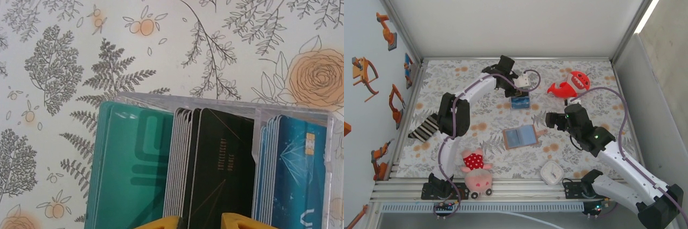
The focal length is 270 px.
**Starting from the current fingertip position, how should the arm move in the gripper frame to reach the dark card near (219, 163)? Report lengths in centimetres. Round it. Reply in plain English.**
Roughly 1 cm to the right, 0 cm up and 4 cm forward.

**What forward distance along the tool axis separates the fingertips from the credit cards near (293, 169)? Report lengths in centimetres. Round it. Reply in plain English.**
4 cm ahead.

**With depth held fixed, what translation aligns the gripper with the credit cards near (293, 169)? Report lengths in centimetres. Round it. Reply in plain English.**
Adjust 4 cm to the right and 0 cm up.

